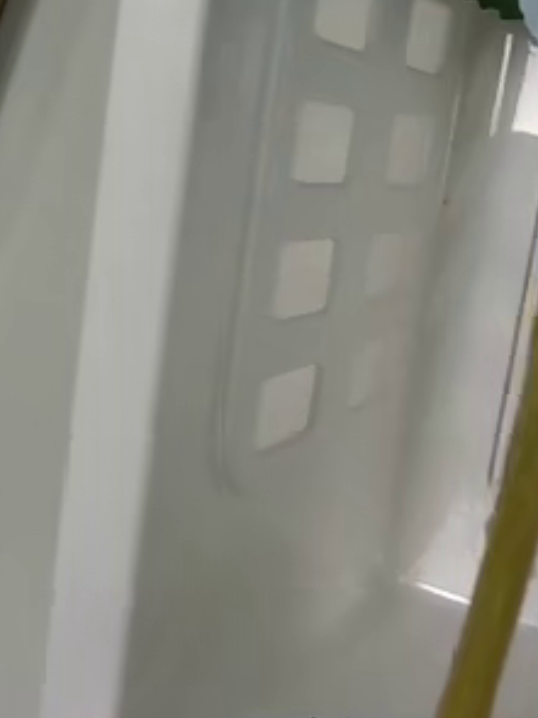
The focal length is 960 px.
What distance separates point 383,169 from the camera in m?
0.194

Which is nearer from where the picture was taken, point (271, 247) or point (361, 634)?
point (271, 247)

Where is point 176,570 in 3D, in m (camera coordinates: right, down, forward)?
(-0.015, 0.036, 0.167)

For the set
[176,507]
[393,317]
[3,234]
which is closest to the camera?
[176,507]

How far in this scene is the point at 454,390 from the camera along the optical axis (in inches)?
9.09

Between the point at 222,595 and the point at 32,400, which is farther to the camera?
the point at 32,400

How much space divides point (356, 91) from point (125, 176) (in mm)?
56

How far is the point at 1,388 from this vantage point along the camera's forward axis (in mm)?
306

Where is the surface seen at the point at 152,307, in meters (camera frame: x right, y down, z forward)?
(-0.017, -0.008, 0.146)

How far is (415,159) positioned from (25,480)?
0.170 meters

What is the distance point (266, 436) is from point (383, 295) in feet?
0.154

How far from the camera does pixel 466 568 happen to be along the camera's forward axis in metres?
0.236

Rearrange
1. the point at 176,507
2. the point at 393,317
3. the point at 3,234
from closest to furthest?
the point at 176,507, the point at 393,317, the point at 3,234

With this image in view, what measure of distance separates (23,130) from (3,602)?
0.151 meters

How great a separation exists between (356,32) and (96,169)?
4.92 inches

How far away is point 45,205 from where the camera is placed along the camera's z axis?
287 millimetres

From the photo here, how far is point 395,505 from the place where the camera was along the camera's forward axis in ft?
0.786

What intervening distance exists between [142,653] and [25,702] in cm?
18.2

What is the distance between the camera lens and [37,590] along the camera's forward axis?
0.314 m

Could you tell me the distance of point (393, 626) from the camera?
229 millimetres

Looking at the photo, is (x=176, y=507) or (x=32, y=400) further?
(x=32, y=400)

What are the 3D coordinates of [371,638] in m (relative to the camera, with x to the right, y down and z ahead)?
(0.024, 0.064, 0.224)

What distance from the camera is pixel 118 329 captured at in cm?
14.9
